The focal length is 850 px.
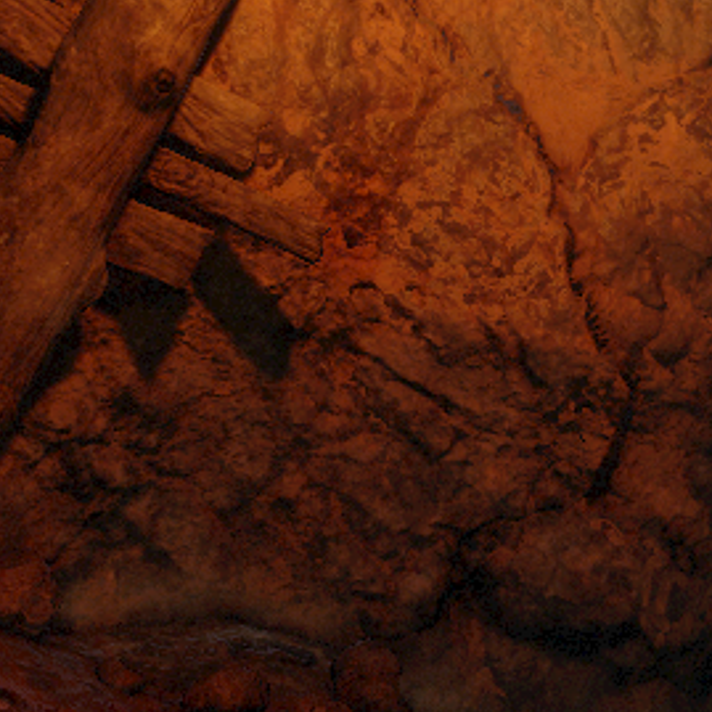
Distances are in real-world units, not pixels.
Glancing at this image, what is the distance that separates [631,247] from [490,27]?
1.24 meters

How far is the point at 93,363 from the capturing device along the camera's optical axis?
3344 millimetres

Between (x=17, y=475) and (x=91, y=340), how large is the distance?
0.51 metres

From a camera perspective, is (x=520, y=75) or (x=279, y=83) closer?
(x=279, y=83)

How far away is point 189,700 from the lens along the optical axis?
298cm

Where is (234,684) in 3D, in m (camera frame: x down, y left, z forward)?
(1.07, 0.36, 3.02)

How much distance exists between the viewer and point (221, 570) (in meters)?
3.79

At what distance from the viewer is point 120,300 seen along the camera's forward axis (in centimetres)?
335

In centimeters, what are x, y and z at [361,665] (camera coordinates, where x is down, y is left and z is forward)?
(120, -5, 346)

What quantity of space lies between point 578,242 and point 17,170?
2202 mm

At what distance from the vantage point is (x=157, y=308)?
3.45m

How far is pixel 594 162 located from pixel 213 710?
272 centimetres

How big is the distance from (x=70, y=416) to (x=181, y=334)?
491 millimetres

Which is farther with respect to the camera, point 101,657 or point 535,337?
point 535,337

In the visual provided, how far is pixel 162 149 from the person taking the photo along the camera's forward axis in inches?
126

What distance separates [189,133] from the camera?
126 inches

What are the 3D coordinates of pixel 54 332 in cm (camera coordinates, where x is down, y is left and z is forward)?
(-9, 91, 296)

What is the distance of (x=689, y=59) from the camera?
395 cm

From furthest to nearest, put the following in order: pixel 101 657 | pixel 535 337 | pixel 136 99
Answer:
1. pixel 535 337
2. pixel 101 657
3. pixel 136 99

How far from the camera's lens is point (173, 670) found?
3.37 metres

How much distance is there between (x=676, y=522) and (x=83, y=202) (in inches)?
115

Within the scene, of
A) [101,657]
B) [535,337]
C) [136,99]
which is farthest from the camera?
[535,337]
